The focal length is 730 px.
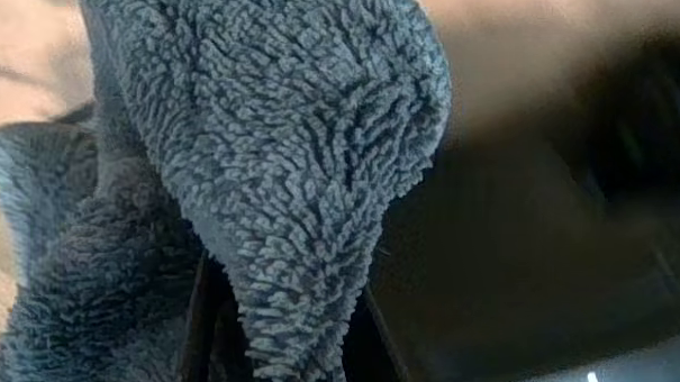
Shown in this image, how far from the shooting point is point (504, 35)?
50.7 centimetres

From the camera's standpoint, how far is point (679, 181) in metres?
0.46

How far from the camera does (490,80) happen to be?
0.53 m

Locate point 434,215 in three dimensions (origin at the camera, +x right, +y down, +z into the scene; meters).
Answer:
(0.059, 0.017, 0.495)

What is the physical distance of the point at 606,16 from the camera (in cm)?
51.1

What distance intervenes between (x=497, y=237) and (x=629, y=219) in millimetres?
69

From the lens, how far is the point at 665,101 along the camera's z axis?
0.48 meters

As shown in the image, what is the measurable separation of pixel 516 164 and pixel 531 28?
3.40 inches

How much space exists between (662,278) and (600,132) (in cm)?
18.6

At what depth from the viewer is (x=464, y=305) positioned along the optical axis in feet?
1.36

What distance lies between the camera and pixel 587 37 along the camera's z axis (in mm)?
522

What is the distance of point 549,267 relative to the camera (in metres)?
0.42

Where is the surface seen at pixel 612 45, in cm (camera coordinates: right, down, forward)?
(17.4, -9.3, 53.2)

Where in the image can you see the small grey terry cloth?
[223,144]
